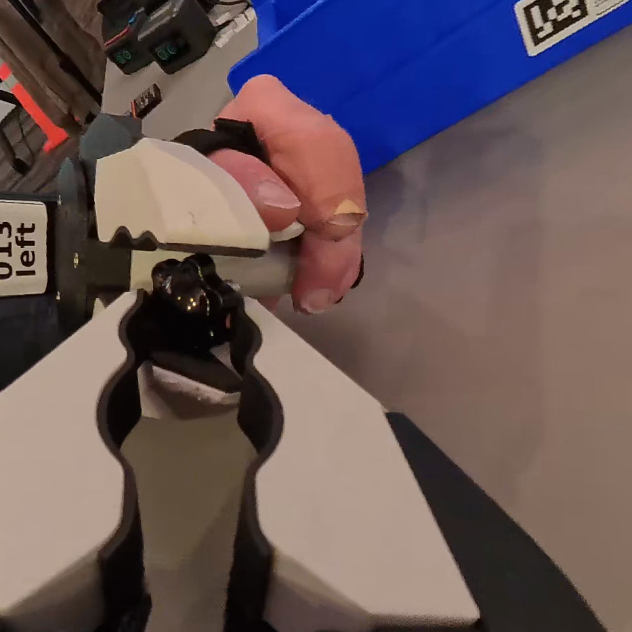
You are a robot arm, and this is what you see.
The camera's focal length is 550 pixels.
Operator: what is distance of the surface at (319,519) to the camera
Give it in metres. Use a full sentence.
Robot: The camera sees the surface at (319,519) at a depth of 0.075 m.
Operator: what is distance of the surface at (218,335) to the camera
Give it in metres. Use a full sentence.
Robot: The camera sees the surface at (218,335) at a depth of 0.126 m.
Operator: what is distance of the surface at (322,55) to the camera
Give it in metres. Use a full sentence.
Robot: The camera sees the surface at (322,55) at a depth of 0.276 m.
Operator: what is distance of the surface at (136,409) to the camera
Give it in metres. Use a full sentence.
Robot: The camera sees the surface at (136,409) at a depth of 0.103 m.
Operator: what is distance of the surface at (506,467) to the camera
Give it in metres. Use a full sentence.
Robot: The camera sees the surface at (506,467) at a depth of 0.209 m.
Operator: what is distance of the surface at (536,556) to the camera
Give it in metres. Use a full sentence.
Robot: The camera sees the surface at (536,556) at a depth of 0.077 m.
